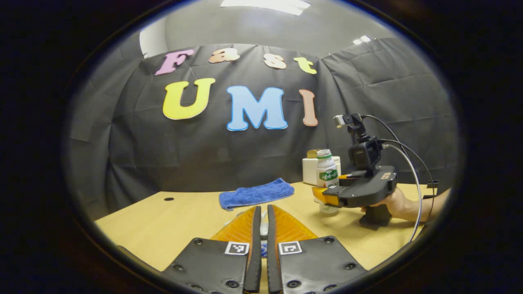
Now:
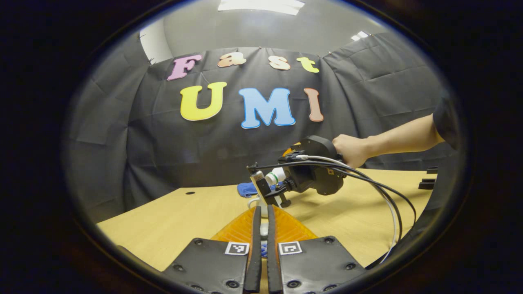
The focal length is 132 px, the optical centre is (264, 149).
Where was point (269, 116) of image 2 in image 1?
[259, 117]
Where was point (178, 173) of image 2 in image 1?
[158, 176]
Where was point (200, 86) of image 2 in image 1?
[186, 82]
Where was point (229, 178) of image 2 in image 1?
[210, 184]
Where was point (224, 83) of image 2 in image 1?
[213, 80]
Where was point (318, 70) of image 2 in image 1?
[316, 71]
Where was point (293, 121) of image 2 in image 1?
[285, 125]
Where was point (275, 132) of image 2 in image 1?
[264, 136]
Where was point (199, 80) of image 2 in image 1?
[186, 76]
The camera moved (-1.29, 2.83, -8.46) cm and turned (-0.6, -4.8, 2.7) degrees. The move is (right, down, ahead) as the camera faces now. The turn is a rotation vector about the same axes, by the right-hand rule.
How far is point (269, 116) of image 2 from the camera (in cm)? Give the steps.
Match in image 1: (259, 117)
Lens distortion: too large to triangulate
Depth ≈ 83.2 cm
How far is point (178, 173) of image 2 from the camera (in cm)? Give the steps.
Match in image 1: (158, 176)
Lens distortion: too large to triangulate
Depth ≈ 72.8 cm
